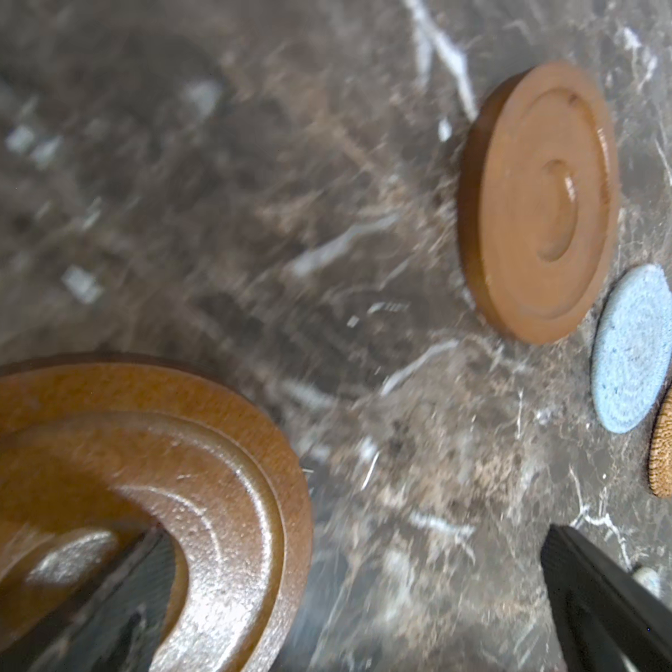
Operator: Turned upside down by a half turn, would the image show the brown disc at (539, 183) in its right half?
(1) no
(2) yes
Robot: (1)
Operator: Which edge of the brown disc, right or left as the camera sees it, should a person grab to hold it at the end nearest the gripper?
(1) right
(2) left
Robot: (2)
